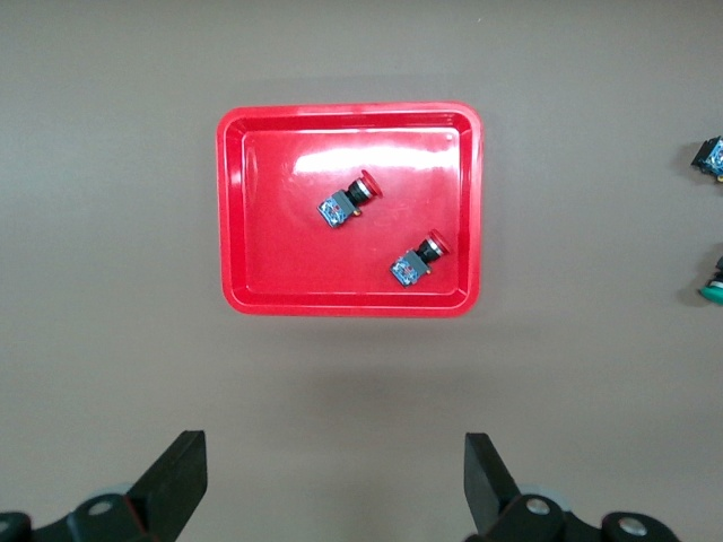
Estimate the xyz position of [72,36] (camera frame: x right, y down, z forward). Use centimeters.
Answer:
(-38.9, -31.9, 57.8)

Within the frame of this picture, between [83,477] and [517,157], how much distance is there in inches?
30.86

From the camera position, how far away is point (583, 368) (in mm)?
579

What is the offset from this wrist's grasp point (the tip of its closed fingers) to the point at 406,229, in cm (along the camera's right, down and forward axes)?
(6.4, -12.3, 41.1)

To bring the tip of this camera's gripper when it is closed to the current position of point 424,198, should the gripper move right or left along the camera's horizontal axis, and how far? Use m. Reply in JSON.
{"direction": "right", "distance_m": 0.087}

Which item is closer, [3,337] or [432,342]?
[432,342]

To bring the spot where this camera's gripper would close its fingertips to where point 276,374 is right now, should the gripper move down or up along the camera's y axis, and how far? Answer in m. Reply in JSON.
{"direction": "down", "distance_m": 0.076}

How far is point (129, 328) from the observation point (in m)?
0.626

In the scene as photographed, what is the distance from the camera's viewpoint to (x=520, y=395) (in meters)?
0.591

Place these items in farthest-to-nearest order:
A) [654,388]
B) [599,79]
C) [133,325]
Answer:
1. [133,325]
2. [654,388]
3. [599,79]

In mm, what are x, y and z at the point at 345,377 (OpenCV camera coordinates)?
(-28, 142, 609)

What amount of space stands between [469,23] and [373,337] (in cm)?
41.7

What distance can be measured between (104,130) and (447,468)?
665 mm

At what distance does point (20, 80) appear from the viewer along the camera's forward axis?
591 mm

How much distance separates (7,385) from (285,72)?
61.8 centimetres

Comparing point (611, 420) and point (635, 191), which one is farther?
point (611, 420)

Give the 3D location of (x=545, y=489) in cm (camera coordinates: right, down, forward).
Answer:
(24.9, 29.5, 60.0)

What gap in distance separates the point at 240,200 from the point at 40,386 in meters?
0.424

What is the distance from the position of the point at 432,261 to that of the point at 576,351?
0.229 m

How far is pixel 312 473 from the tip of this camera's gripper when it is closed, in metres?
0.524

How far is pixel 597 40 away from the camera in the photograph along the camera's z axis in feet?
1.726

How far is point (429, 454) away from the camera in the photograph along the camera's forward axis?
61.3 centimetres

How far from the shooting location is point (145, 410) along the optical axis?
64.1 cm

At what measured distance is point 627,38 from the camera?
523mm

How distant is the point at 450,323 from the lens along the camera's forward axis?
587 millimetres

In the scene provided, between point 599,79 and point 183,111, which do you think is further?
point 183,111

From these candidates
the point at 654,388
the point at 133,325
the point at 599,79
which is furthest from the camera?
the point at 133,325
